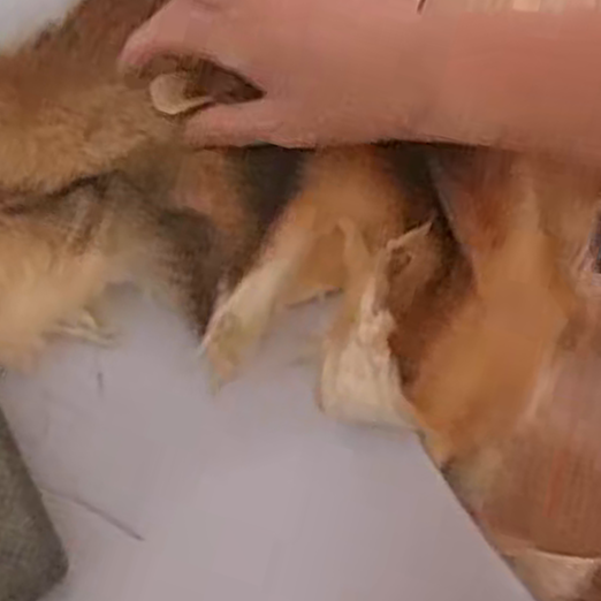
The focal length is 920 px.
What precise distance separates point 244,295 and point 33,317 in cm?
9.8

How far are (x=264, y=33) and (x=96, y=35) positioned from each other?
0.337ft

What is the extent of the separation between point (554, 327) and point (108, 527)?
0.673 feet

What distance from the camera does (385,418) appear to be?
0.386m

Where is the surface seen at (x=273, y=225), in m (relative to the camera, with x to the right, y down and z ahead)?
(-0.013, -0.037, 0.437)

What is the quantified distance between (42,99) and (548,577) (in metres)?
0.316

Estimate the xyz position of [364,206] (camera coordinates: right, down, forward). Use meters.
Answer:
(0.030, -0.046, 0.443)

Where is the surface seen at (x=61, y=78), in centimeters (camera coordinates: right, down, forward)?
(-12.1, -11.3, 45.0)

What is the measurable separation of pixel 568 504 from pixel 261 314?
0.154 m

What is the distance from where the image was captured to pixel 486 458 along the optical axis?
0.398 m

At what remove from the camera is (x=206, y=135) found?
0.444 metres

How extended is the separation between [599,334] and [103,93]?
0.868 ft

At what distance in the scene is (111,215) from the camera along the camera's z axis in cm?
42.5

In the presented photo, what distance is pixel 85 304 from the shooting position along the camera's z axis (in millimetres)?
421

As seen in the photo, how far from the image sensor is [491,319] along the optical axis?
406 mm

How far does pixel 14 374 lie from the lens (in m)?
0.416

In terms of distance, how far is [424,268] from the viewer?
1.396 ft

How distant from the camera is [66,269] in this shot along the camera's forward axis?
0.422 metres
